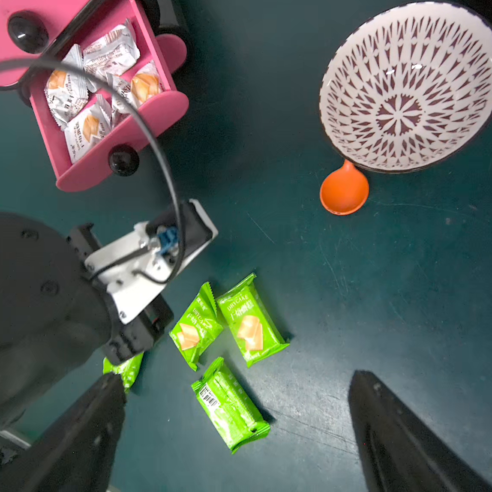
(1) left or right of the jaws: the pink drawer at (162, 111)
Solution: Left
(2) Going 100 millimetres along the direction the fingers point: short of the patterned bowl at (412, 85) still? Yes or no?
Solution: Yes
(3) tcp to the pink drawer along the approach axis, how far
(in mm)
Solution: Around 227 millimetres
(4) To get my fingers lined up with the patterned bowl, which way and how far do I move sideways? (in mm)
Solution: Right: 148 millimetres
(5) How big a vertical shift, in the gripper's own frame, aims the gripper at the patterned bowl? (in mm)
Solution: Up: 81 millimetres
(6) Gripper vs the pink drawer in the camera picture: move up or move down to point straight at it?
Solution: Up
